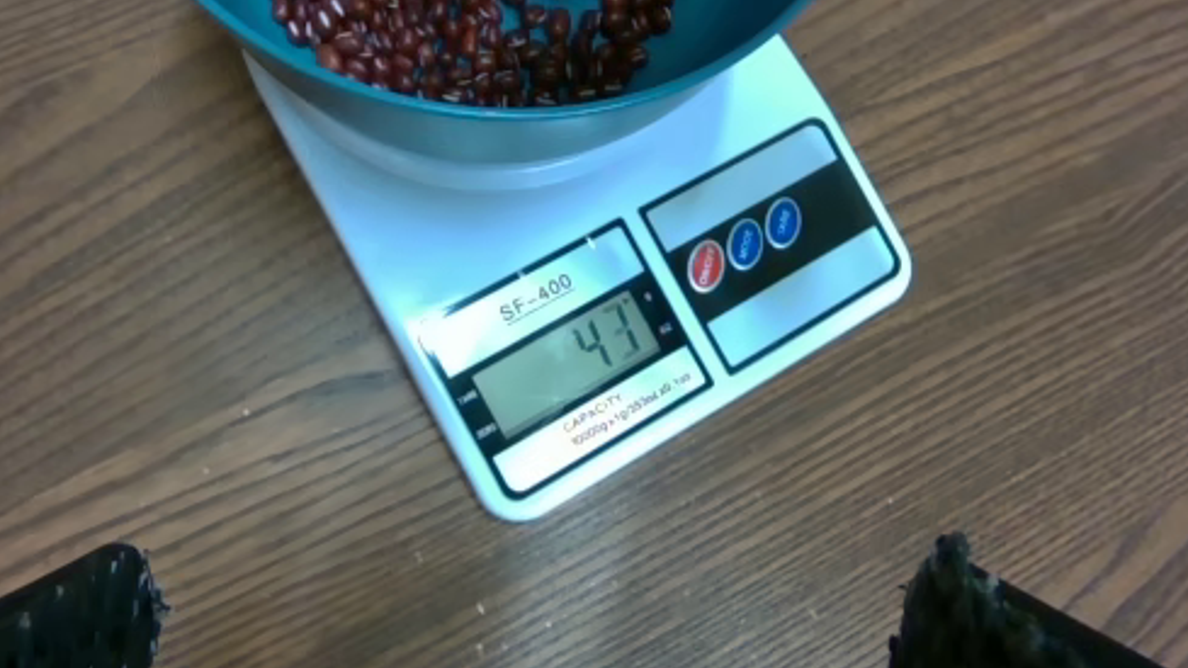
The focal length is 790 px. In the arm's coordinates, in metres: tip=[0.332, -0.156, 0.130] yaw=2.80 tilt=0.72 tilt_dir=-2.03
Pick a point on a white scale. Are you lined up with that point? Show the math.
White scale: pixel (601, 297)
Spot straight below the gripper: (488, 552)
Error right in the image ≈ 0.030 m
Error up in the image ≈ 0.071 m
Image right, in the arm's axes = (cos(yaw), sin(yaw)) = (cos(2.80), sin(2.80)) = (-0.942, 0.335)
Image up, in the arm's axes = (-sin(yaw), cos(yaw)) = (-0.335, -0.942)
Move = error right × image right + error up × image up = 0.030 × (-0.942, 0.335) + 0.071 × (-0.335, -0.942) = (-0.052, -0.057) m
Target = tip + move = (0.332, -0.156) + (-0.052, -0.057) = (0.280, -0.213) m
Distance to move = √((-0.052)² + (-0.057)²) = 0.077 m
Lined up (within 0.02 m)? 0.077 ≥ 0.02, so no
